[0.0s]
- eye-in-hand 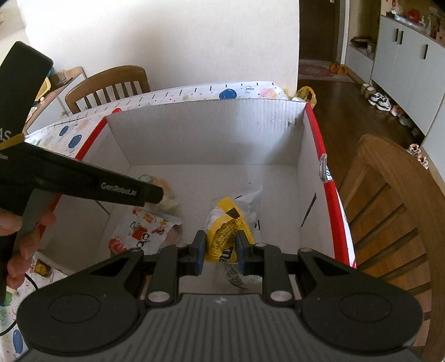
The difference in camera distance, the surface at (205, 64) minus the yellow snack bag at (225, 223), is eighty-seven centimetres.
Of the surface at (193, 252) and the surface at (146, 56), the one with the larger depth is the surface at (146, 56).
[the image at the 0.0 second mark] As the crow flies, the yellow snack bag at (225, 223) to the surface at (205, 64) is one hundred twelve centimetres.
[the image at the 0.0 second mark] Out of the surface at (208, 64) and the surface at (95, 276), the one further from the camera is the surface at (208, 64).
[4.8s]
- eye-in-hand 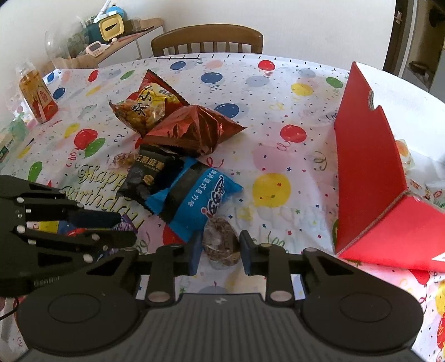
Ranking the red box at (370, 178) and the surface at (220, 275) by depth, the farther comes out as the surface at (220, 275).
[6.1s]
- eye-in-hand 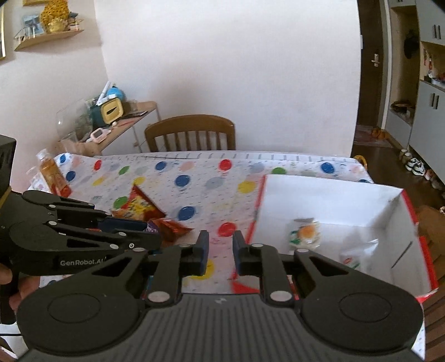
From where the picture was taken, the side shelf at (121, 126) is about one hundred centimetres away.
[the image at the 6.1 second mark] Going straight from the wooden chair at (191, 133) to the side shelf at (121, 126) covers thirty-nine centimetres.
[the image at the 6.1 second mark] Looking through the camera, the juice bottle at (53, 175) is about fifty-one centimetres away.
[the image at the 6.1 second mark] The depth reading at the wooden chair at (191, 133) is one hundred centimetres.
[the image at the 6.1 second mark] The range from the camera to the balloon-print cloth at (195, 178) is fifty-six centimetres.
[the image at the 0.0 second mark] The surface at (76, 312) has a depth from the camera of four centimetres.
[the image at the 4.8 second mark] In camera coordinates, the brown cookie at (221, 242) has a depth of fourteen centimetres.
